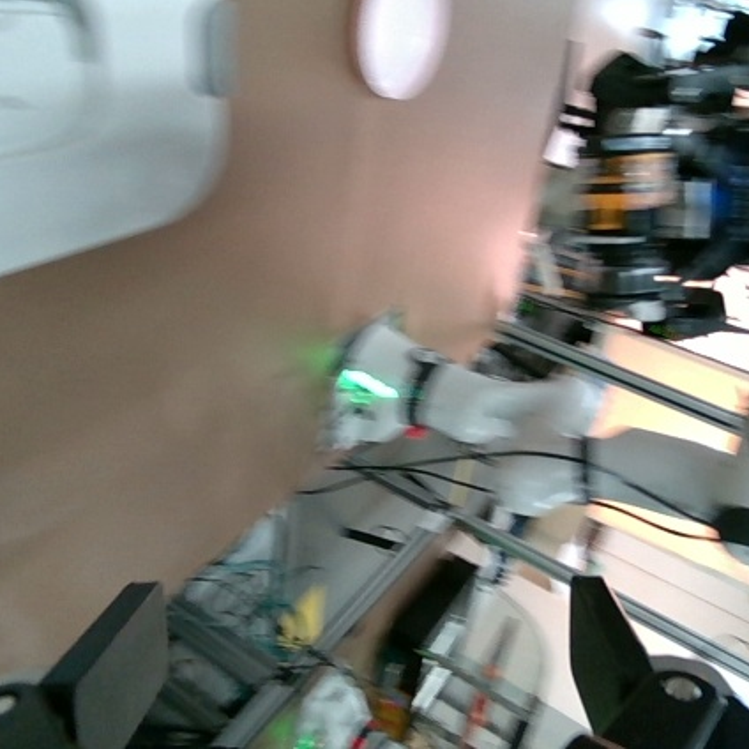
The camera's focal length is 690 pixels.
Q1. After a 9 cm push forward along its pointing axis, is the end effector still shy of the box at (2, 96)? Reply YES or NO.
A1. YES

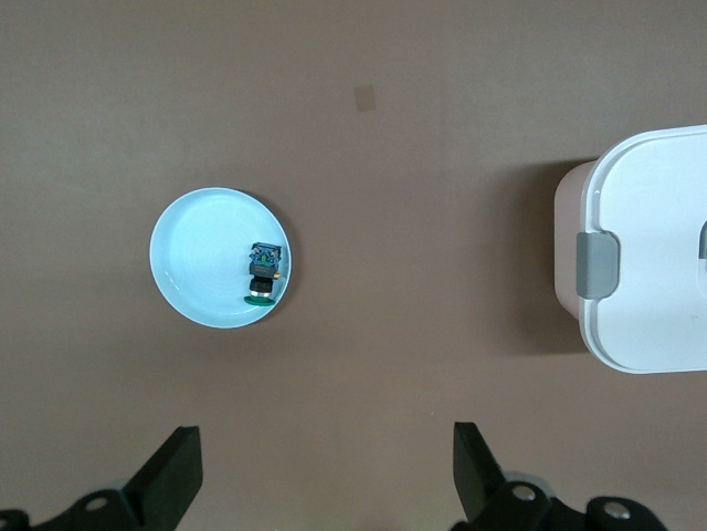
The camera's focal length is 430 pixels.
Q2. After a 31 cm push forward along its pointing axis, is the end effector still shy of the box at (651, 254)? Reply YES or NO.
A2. NO

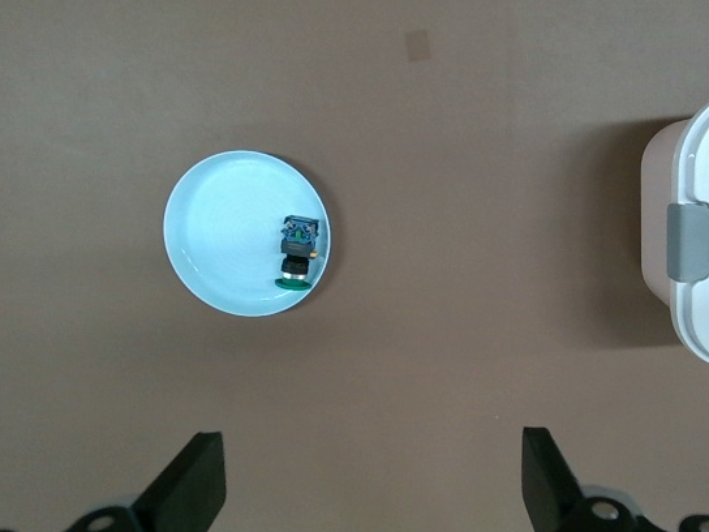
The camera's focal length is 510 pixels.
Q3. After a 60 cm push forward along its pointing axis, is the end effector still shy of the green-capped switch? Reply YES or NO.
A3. NO

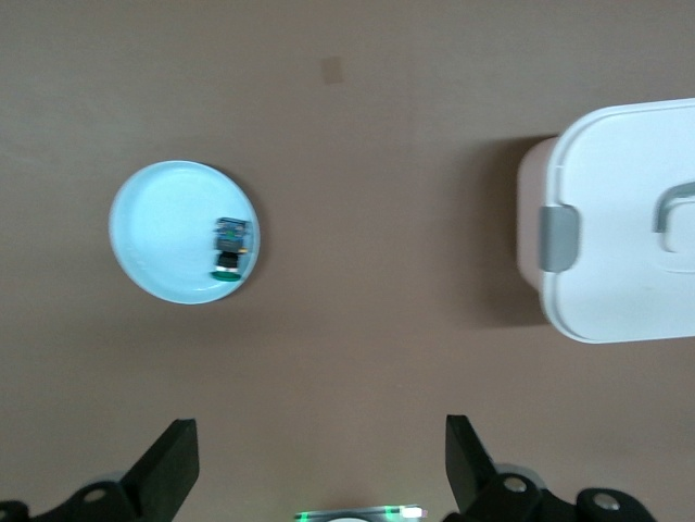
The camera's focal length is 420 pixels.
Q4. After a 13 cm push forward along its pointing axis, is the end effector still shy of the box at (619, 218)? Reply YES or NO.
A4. YES

